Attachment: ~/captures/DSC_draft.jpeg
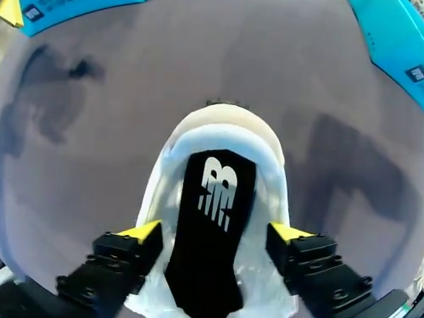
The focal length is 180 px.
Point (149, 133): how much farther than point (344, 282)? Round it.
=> 0.14 meters.
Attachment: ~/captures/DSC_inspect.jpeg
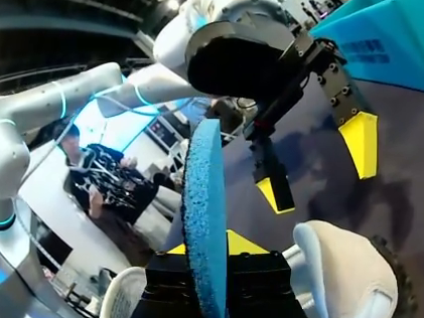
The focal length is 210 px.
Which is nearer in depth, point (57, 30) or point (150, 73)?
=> Point (150, 73).
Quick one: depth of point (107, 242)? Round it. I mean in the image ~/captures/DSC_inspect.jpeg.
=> 2.62 meters.
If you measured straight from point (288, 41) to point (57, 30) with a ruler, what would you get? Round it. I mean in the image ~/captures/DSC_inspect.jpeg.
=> 5.35 meters.
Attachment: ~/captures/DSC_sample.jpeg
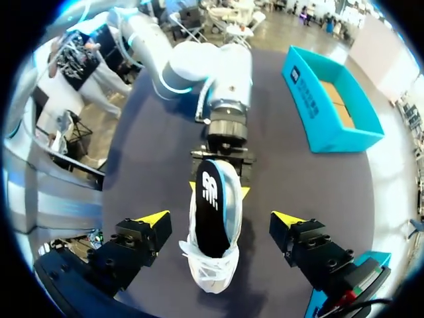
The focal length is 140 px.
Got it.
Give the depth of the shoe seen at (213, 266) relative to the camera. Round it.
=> 0.19 meters.
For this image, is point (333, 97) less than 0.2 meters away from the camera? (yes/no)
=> No.
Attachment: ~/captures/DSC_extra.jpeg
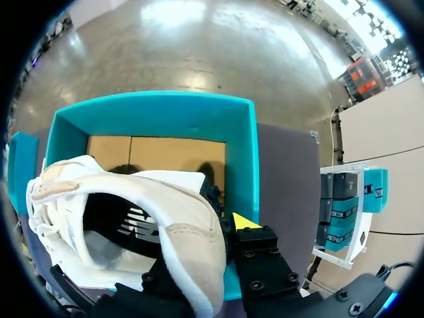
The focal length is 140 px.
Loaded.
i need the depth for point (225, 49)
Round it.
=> 1.33 meters.
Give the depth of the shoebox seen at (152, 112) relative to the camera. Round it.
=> 0.18 meters.
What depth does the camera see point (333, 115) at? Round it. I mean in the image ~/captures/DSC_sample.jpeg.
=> 0.22 meters.
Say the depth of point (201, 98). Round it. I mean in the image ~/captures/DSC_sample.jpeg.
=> 0.27 meters.
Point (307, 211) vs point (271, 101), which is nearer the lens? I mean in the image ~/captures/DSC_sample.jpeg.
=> Point (307, 211).
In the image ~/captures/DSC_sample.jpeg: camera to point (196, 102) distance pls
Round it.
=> 0.40 meters.
